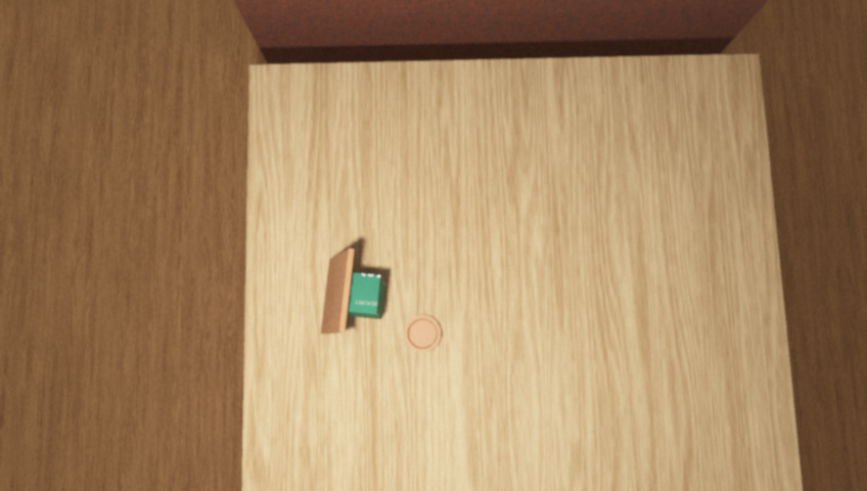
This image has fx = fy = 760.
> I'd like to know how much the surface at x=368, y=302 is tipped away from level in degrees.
0
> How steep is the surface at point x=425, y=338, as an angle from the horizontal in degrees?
0
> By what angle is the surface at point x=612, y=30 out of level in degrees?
90
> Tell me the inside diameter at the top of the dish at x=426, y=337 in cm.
4.5
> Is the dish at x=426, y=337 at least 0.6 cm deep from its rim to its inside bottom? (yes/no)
Yes
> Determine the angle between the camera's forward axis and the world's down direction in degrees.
10
